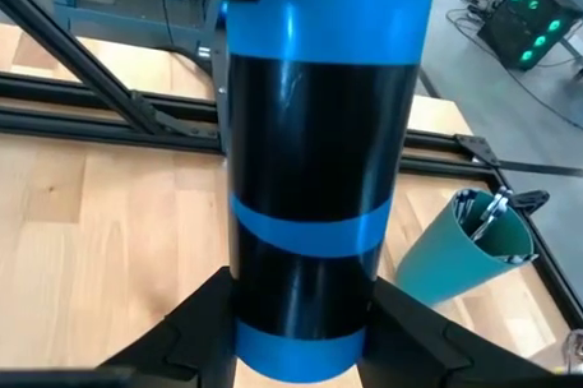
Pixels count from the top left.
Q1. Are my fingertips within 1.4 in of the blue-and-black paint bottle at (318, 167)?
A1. no

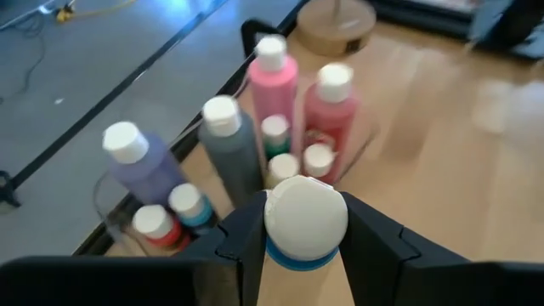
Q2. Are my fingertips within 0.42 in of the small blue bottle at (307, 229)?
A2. no

